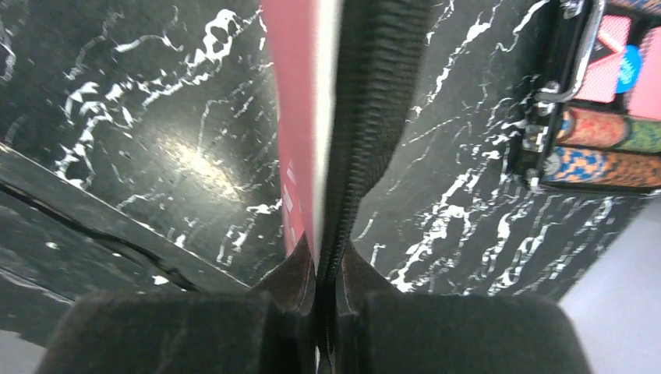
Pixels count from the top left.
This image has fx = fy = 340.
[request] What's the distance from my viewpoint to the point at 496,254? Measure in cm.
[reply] 43.4 centimetres
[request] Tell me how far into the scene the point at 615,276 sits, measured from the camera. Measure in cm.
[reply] 48.1 centimetres
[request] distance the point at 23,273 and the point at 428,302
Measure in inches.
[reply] 15.6 inches
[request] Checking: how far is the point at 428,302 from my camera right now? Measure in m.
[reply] 0.033 metres
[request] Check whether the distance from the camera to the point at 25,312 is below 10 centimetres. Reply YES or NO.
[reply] NO
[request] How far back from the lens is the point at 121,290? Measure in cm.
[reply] 32.8 centimetres
